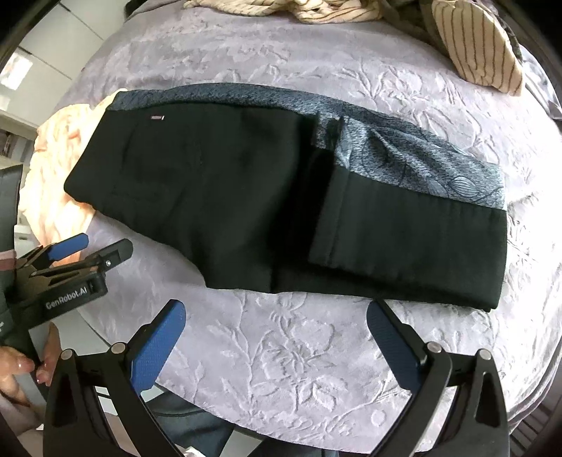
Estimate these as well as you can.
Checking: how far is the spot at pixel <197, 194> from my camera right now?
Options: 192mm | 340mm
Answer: 192mm
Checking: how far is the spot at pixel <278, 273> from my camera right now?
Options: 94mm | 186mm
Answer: 186mm
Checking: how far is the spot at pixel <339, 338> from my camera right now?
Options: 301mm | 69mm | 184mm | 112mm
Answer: 184mm
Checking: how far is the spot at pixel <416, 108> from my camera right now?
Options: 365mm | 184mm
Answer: 184mm
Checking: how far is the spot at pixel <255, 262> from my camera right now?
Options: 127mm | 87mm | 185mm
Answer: 185mm
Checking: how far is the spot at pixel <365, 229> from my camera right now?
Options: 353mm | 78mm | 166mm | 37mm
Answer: 166mm
